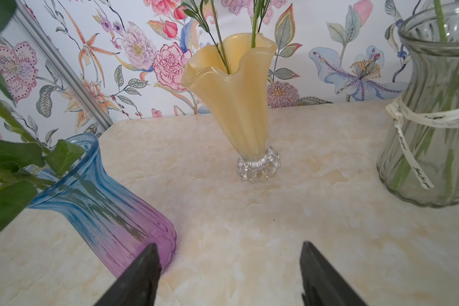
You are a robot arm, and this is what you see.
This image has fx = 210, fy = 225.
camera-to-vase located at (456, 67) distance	7.4 in.
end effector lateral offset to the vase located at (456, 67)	Right: 8.1 in.
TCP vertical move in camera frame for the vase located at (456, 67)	Up.
